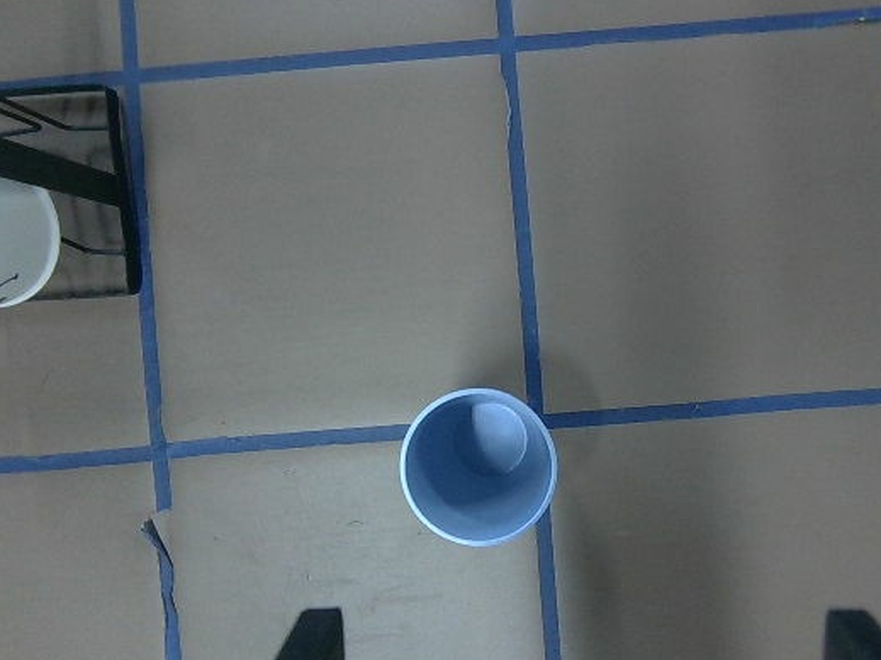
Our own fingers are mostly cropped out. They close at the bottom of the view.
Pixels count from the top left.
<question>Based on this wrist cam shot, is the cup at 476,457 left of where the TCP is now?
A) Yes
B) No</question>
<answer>A</answer>
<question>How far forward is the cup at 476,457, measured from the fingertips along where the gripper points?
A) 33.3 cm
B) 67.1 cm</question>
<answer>A</answer>
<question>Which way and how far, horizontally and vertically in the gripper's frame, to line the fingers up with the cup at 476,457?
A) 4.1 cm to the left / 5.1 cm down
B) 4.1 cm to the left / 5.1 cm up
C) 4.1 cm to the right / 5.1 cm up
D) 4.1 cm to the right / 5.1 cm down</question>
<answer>A</answer>
